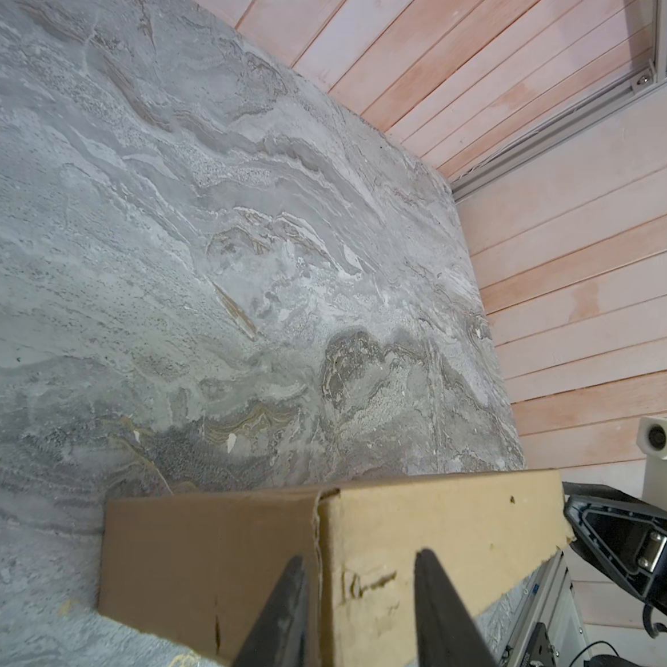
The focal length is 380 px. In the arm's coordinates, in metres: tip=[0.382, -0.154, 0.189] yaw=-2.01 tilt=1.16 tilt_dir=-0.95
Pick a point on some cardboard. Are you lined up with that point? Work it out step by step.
Cardboard: pixel (195, 551)
Going straight down, the gripper lands at: (208, 573)
Offset right in the picture: about 0.002 m
Offset up in the picture: about 0.008 m
Picture right, in the arm's axes = (cos(yaw), sin(yaw)) = (cos(-2.01), sin(-2.01)) = (-0.425, -0.905)
Picture up, in the arm's axes = (-sin(yaw), cos(yaw)) = (0.905, -0.425)
Move = offset right * picture right + offset up * picture up = 0.002 * (-0.425, -0.905) + 0.008 * (0.905, -0.425) = (0.006, -0.005) m
Goal = tip + move = (0.382, -0.154) + (0.006, -0.005) = (0.388, -0.159) m
Distance to move = sqrt(0.006^2 + (-0.005)^2) = 0.008 m
Lined up (within 0.02 m)? 0.008 < 0.02, so yes
